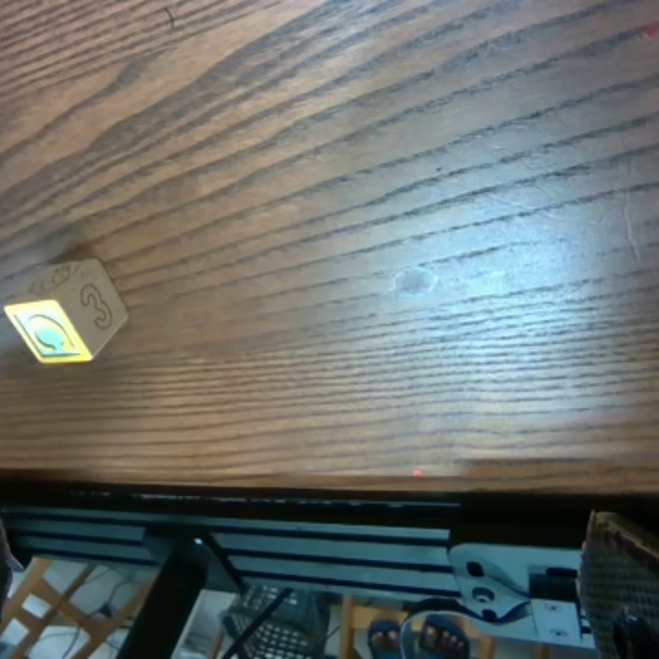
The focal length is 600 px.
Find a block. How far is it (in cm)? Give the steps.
Position in the image: (66, 313)
Edges: (25, 342), (112, 284)
Size in the image = √((112 − 25)² + (342 − 284)²) = 105 px
Real size ≈ 4.1 cm
Distance from the camera = focal length × real size / size in the image = 600 × 4.1 / 105 = 23.4 cm
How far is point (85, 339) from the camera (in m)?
0.231
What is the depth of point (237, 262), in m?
0.220
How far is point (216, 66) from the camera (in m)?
0.177
